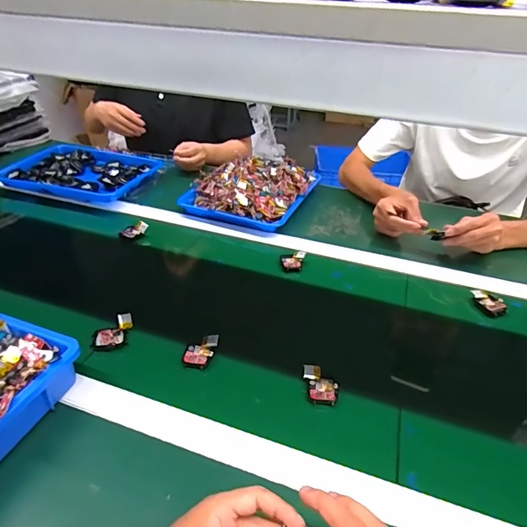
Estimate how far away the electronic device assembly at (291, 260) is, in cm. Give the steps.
Edge pixels: (280, 258), (304, 258)
Actual size ~ 4.6 cm
Apparent size = 304 - 280 = 24 px
Focal length ~ 400 px
Distance = focal length * actual size / apparent size = 400 * 4.6 / 24 = 76.7 cm
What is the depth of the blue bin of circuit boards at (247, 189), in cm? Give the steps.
Edge pixels: (177, 204), (318, 180)
Actual size ~ 33.6 cm
Apparent size = sqrt((318 - 177)**2 + (204 - 180)**2) = 143 px
Distance = focal length * actual size / apparent size = 400 * 33.6 / 143 = 94.0 cm
